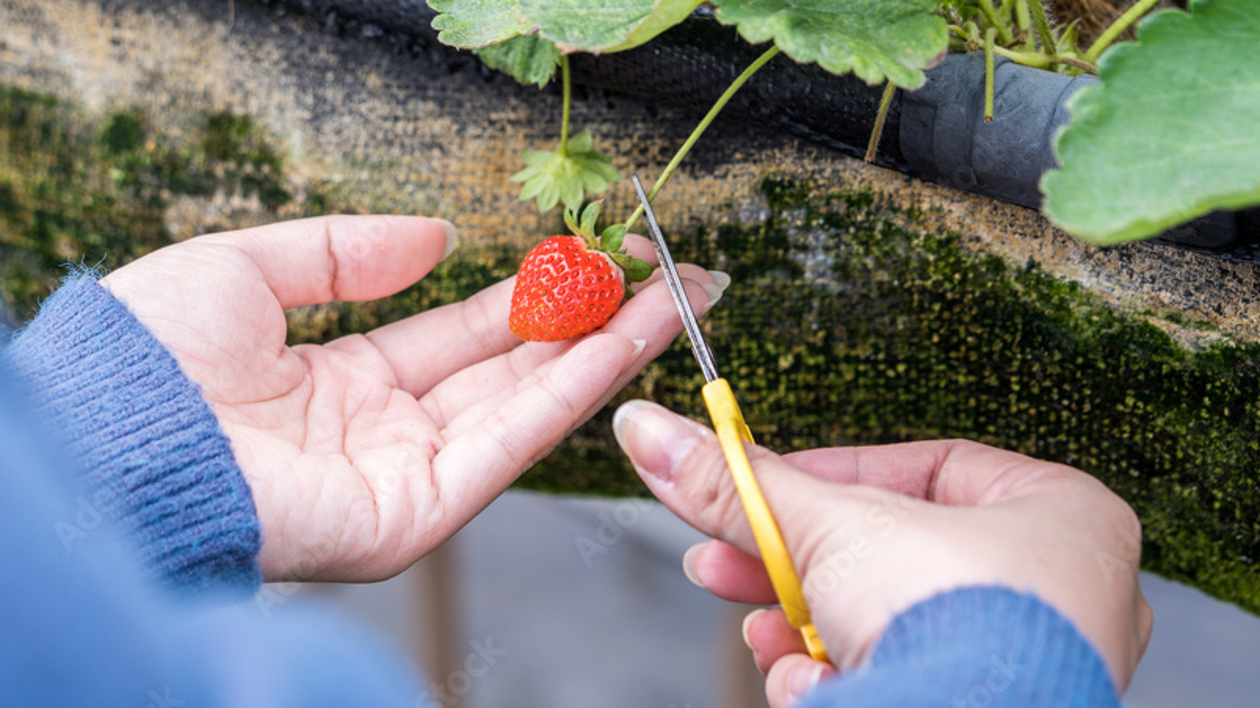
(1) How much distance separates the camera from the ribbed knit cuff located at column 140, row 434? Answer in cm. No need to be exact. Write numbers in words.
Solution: Thirty-one centimetres
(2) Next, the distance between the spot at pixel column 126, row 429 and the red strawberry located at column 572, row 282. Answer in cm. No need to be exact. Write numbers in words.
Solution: Twelve centimetres
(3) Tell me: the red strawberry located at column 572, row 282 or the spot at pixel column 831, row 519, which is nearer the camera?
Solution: The spot at pixel column 831, row 519
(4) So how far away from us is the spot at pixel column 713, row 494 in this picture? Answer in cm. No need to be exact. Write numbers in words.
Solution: Twenty-eight centimetres
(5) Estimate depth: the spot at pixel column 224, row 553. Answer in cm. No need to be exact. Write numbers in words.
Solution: Thirty centimetres
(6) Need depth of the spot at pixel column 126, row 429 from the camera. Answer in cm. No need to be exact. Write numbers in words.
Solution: Thirty-one centimetres
